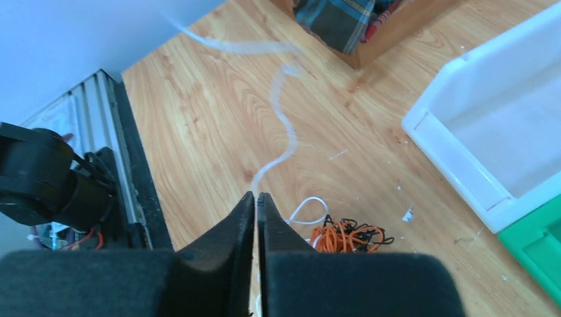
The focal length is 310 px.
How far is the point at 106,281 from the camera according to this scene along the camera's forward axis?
1.22 inches

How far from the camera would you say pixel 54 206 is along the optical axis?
0.307 meters

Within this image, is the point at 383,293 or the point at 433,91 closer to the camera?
the point at 383,293

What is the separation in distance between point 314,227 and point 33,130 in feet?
0.984

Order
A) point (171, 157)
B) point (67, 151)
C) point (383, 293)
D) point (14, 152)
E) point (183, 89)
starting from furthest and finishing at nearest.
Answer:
point (183, 89)
point (171, 157)
point (67, 151)
point (14, 152)
point (383, 293)

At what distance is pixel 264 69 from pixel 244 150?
12.9cm

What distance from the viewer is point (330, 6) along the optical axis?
30.7cm

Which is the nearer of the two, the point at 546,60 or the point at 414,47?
the point at 546,60

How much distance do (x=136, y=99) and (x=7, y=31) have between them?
0.225m

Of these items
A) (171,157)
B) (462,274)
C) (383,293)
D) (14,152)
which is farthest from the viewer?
(171,157)

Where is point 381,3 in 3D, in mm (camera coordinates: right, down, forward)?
(110, -170, 342)

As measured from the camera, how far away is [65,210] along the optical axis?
1.106ft

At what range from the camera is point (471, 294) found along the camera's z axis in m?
0.243

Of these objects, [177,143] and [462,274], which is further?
[177,143]

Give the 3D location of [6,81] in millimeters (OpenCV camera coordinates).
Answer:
(-480, -135, 523)

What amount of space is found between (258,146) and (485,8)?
310 mm

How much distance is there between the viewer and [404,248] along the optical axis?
0.273 metres

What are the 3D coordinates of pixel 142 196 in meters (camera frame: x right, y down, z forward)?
(-0.186, 0.051, 0.410)

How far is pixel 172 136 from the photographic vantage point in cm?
43.4

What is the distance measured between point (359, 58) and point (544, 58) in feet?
0.555

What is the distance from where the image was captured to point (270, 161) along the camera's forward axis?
36.1cm

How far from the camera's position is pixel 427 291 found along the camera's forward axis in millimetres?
32

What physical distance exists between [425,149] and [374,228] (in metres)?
0.084
